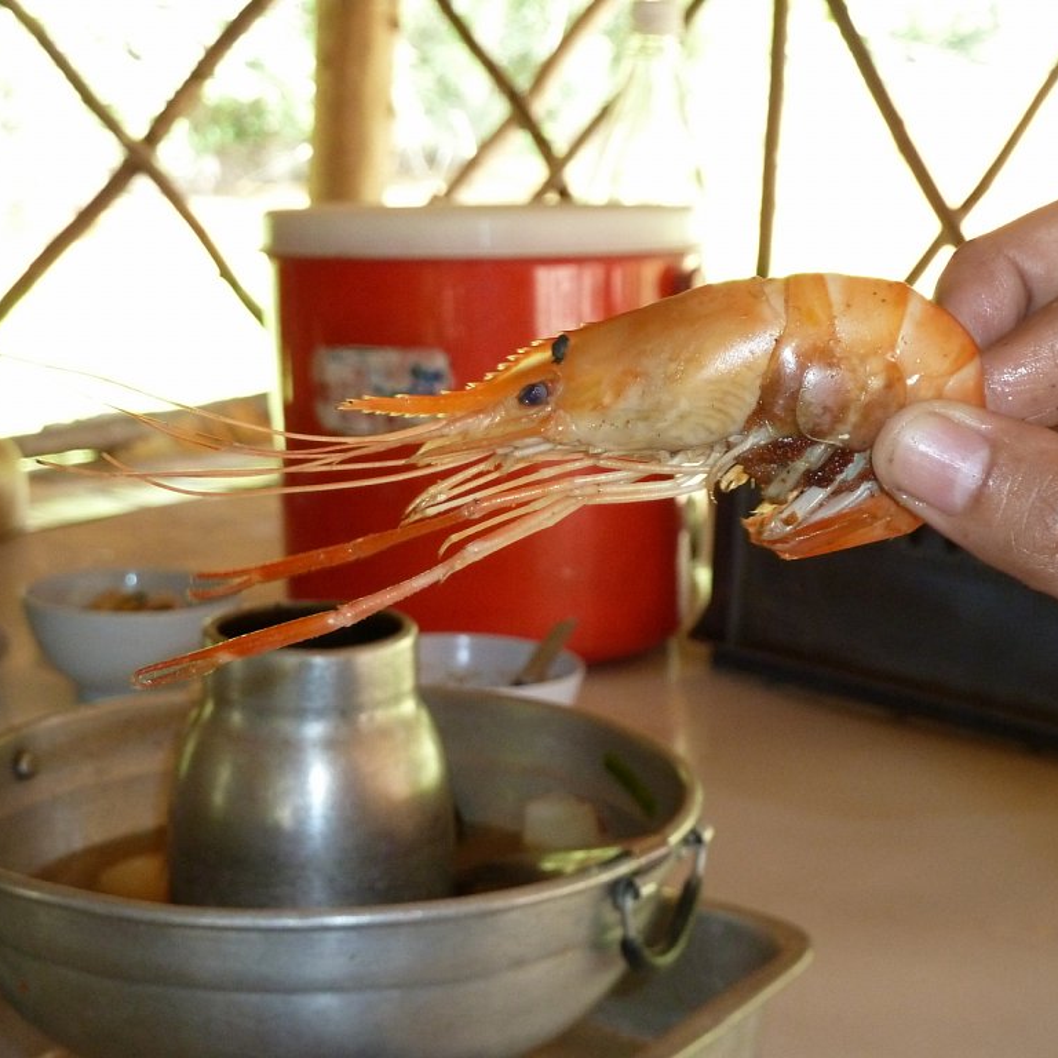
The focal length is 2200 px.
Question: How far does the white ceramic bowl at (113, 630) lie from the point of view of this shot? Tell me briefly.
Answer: I'd say 115.9 cm.

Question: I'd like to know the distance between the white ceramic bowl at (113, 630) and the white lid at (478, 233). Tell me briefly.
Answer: 28.6 cm

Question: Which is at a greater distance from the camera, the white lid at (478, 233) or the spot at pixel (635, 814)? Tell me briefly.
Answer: The farther one is the white lid at (478, 233).

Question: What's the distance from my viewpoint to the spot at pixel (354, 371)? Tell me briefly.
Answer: Depth: 120.8 cm.

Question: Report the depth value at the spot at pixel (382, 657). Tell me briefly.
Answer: The depth is 83.3 cm.

